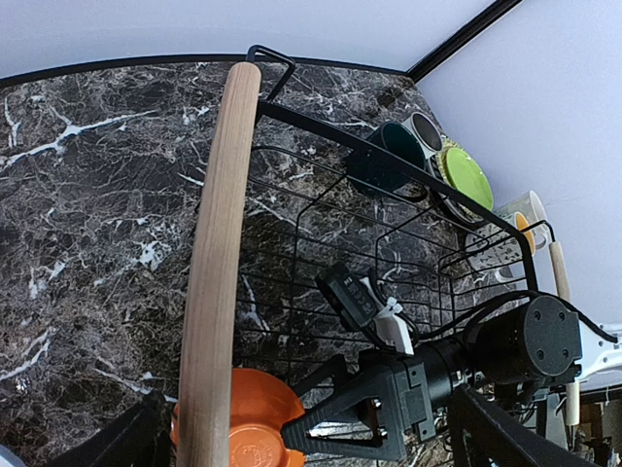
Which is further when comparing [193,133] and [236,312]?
[193,133]

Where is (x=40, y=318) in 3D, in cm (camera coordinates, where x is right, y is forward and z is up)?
(-22.3, 21.7, -7.1)

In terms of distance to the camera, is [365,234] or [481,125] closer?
[365,234]

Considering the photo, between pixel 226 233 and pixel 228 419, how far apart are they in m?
0.07

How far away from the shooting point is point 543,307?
0.18 meters

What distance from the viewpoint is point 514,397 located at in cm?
23.4

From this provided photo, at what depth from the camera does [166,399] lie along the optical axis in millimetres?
254

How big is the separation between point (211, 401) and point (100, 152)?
0.30m

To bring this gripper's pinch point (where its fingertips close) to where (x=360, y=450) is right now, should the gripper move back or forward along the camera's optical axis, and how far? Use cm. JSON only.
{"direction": "forward", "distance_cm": 8.7}

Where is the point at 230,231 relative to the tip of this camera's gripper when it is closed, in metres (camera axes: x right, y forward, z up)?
(-0.031, 0.039, 0.055)

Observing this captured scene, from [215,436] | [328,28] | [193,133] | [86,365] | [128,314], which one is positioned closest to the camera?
[215,436]

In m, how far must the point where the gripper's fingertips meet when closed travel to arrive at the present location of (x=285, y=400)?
0.16

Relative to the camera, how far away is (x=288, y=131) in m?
0.44

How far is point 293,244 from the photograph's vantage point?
0.38m

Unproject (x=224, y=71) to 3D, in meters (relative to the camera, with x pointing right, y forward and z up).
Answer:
(-0.110, 0.420, 0.227)

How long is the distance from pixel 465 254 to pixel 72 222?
611 millimetres

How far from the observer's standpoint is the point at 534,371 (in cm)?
16.6

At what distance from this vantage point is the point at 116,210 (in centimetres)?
28.6

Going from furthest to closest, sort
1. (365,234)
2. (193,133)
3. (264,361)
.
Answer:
(365,234) > (193,133) > (264,361)

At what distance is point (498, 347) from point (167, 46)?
0.50 meters

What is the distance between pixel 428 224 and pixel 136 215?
0.45 meters

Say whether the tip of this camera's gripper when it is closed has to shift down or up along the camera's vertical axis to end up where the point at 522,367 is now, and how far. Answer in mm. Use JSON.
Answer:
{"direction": "down", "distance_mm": 32}

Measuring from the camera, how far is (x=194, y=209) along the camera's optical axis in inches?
13.10

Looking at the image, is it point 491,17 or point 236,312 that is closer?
point 236,312

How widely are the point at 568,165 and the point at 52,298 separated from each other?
2.989 ft

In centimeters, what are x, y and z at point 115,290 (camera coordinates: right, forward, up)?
(-16.7, 26.3, -5.0)

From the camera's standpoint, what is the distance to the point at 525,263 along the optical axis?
1.295 ft
